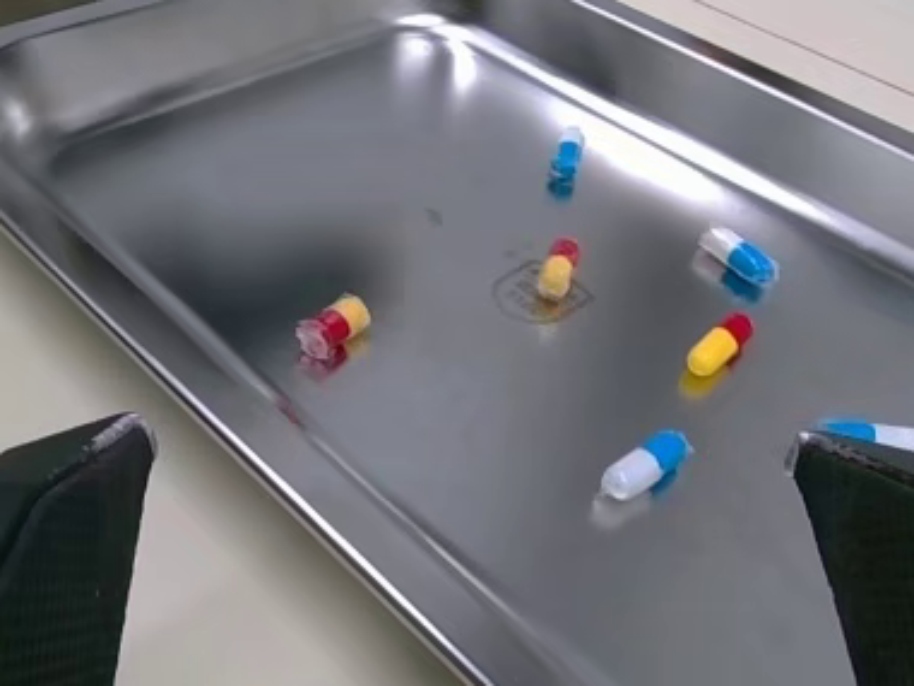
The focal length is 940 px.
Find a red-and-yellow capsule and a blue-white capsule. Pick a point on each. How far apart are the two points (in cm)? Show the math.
Red-and-yellow capsule: pixel (556, 275), depth ≈ 22.7 cm
Blue-white capsule: pixel (737, 253), depth ≈ 24.0 cm
Difference across the image ≈ 4.9 cm
Depth difference = 24.0 − 22.7 = 1.3 cm
Total distance = √(difference across the image² + depth difference²) = √(4.9² + 1.3²) = 5.1 cm
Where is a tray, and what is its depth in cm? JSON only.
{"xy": [241, 145], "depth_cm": 26.6}
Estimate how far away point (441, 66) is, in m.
0.311
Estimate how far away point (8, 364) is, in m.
0.197
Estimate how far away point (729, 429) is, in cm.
20.3
